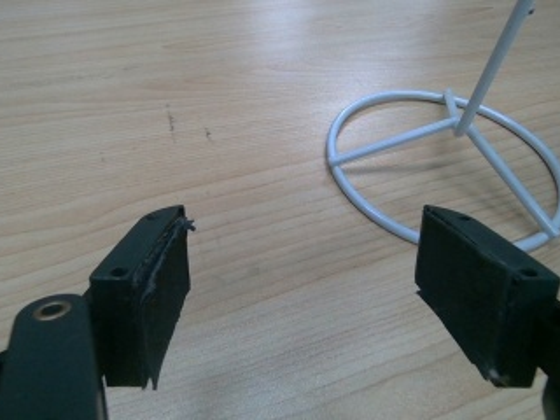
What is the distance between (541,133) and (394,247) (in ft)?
0.49

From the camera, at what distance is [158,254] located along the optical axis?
79mm

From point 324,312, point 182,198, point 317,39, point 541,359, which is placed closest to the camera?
point 541,359

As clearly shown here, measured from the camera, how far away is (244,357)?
0.481ft

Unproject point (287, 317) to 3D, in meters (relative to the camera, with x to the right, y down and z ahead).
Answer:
(0.003, 0.045, 0.159)

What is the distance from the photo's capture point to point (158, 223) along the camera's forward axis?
0.09 meters

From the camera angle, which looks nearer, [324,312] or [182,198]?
[324,312]

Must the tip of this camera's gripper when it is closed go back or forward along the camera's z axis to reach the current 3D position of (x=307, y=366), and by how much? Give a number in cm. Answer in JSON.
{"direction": "forward", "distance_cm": 3.3}

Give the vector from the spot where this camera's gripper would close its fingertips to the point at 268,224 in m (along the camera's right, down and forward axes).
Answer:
(-0.011, 0.001, 0.077)

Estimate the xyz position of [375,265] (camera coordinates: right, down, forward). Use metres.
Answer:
(0.044, 0.026, 0.179)

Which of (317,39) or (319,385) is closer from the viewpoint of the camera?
(319,385)

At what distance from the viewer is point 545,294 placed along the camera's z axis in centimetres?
7.0

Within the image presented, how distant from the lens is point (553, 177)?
0.23 m

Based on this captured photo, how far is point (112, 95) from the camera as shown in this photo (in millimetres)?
250

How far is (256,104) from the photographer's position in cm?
25.4

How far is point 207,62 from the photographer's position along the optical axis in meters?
0.28

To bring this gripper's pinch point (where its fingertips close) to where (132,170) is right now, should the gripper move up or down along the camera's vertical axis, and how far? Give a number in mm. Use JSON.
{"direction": "up", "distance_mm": 28}

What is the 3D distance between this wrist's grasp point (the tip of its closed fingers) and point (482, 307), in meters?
0.05

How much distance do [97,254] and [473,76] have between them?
0.29 metres

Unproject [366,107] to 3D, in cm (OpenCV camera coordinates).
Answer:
(5.8, -6.9, 25.9)

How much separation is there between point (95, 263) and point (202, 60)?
0.18m

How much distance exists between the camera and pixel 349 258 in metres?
0.18

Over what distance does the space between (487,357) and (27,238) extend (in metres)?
0.19

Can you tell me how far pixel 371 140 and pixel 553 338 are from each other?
18.2 cm

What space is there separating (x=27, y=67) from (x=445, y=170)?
0.30m

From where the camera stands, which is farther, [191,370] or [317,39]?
[317,39]

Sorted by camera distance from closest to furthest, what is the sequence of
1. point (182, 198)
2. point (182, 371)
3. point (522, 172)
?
point (182, 371) → point (182, 198) → point (522, 172)
